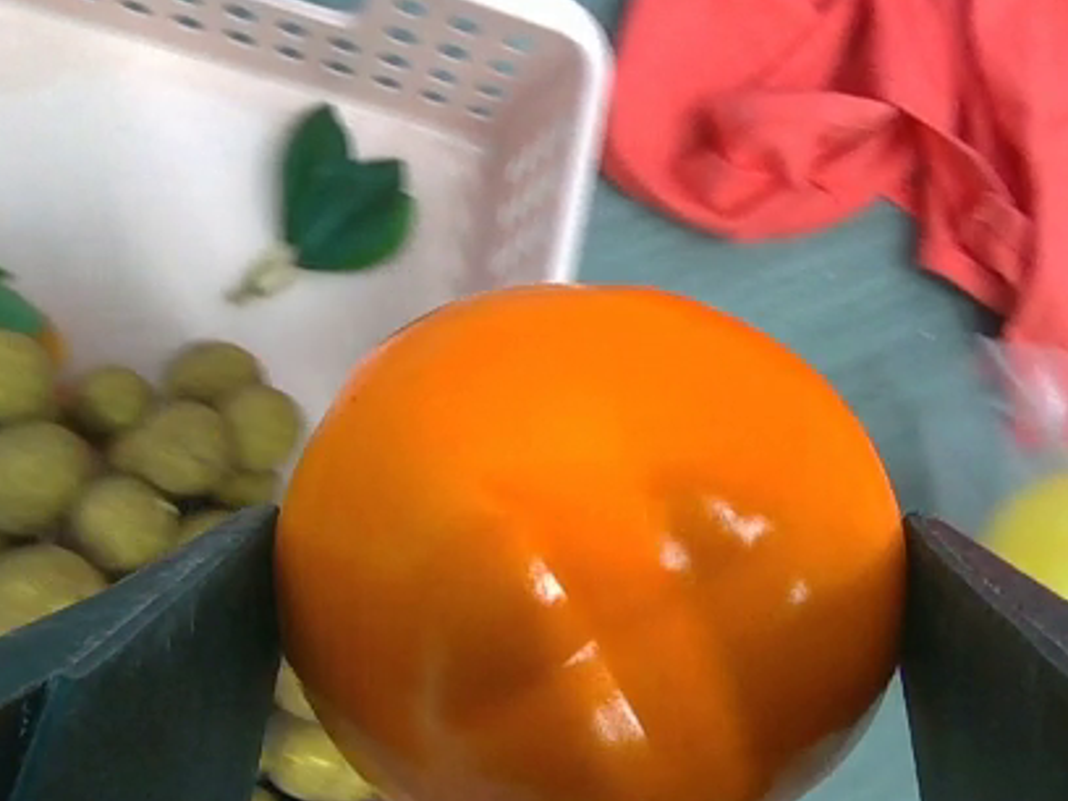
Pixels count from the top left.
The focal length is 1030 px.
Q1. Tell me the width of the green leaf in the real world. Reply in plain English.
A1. Maybe 1.5 in.

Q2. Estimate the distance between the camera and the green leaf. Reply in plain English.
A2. Depth: 12.5 in.

